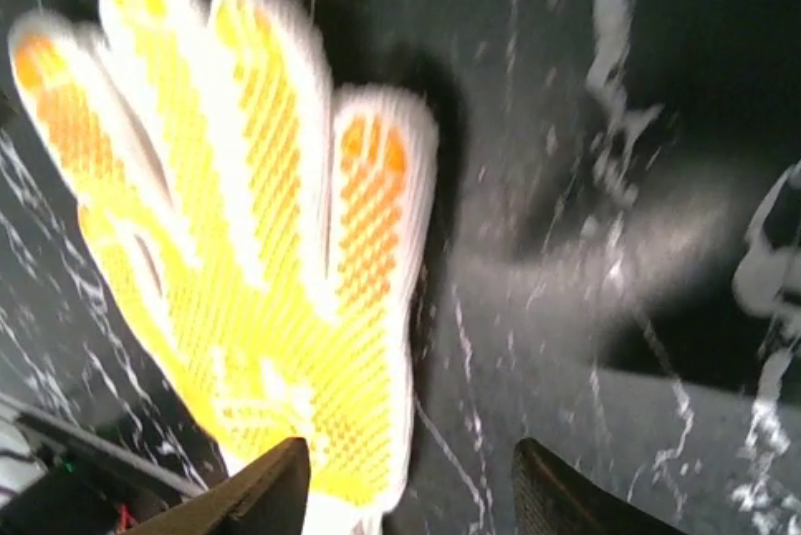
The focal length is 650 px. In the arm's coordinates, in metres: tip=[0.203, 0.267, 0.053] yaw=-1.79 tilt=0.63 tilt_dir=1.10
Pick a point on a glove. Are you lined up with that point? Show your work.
Glove: at (257, 201)
Going straight down, the gripper lands at: (499, 358)
Error right in the picture ≈ -0.066 m
Error up in the picture ≈ 0.033 m
Picture right, in the arm's axes = (cos(yaw), sin(yaw)) = (cos(-1.79), sin(-1.79)) = (-0.217, -0.976)
Picture up, in the arm's axes = (-sin(yaw), cos(yaw)) = (0.976, -0.217)
Move = error right × picture right + error up × picture up = -0.066 × (-0.217, -0.976) + 0.033 × (0.976, -0.217) = (0.047, 0.057) m
Goal = tip + move = (0.203, 0.267) + (0.047, 0.057) = (0.250, 0.324) m
Distance to move = √(0.047² + 0.057²) = 0.074 m
Lined up (within 0.02 m)? 0.074 ≥ 0.02, so no
